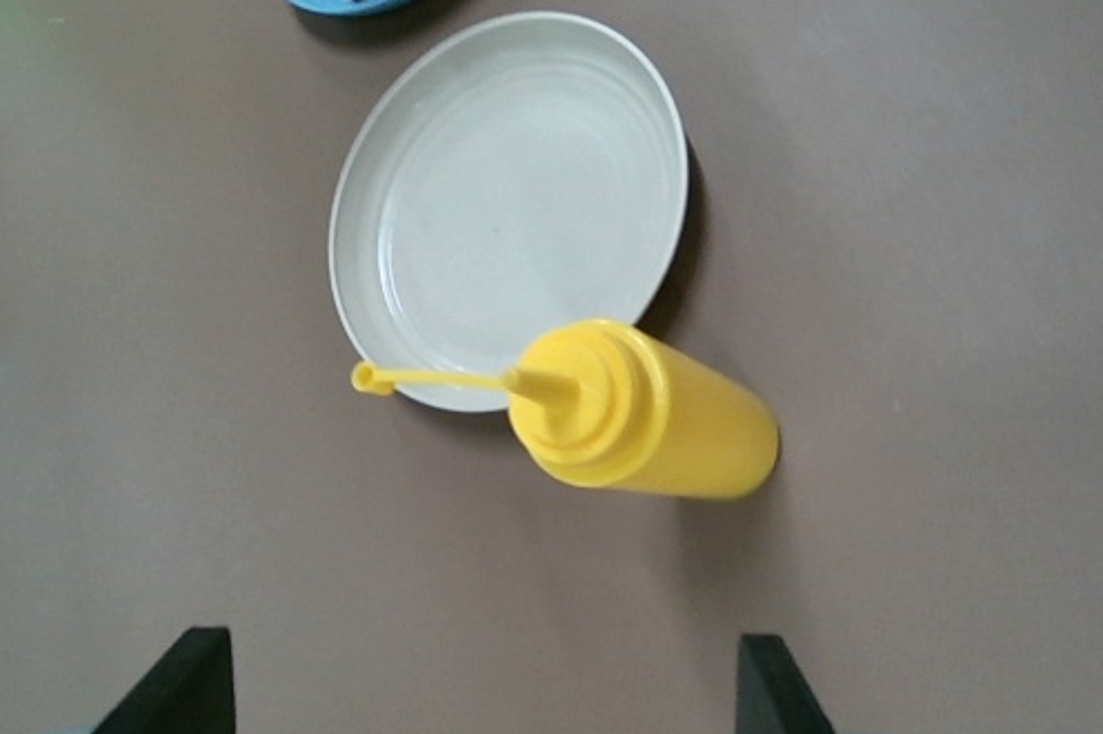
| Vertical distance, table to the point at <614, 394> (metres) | 0.15 |
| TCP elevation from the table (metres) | 0.20 |
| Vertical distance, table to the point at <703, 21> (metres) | 0.00 |
